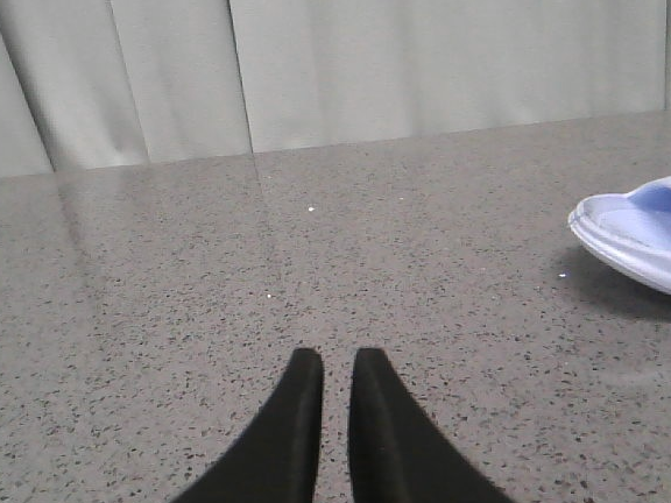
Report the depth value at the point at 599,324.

approximately 27.6 centimetres

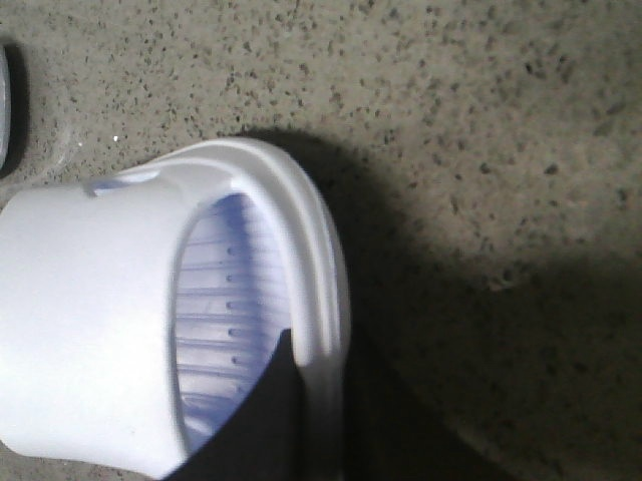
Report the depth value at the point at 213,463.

approximately 6.5 centimetres

